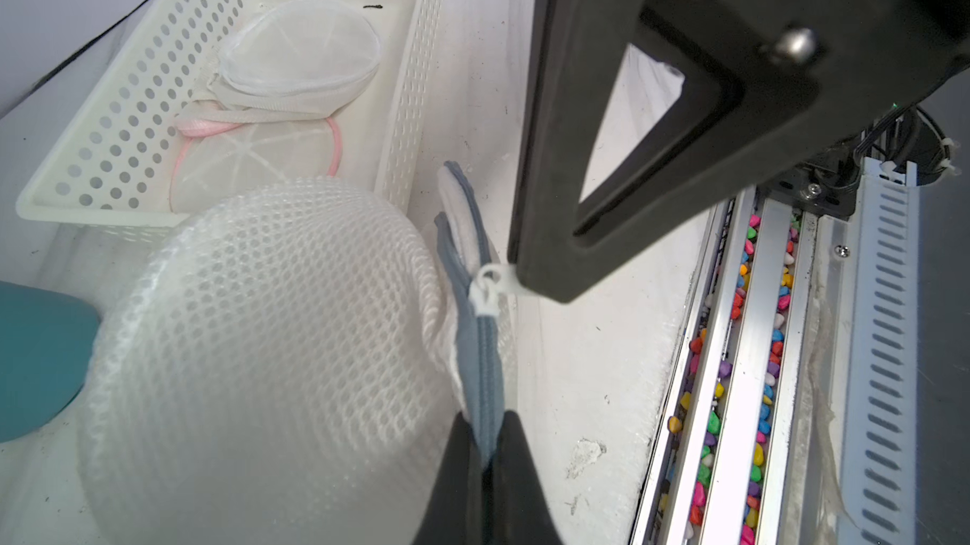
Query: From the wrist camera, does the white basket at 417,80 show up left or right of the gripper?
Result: Left, that's it.
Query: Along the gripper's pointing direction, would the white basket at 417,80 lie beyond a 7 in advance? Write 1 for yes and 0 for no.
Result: 1
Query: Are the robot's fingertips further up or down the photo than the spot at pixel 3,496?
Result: The robot's fingertips are further up in the photo.
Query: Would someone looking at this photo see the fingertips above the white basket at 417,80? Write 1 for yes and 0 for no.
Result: 0.
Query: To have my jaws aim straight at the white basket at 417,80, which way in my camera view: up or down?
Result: That's a move up.
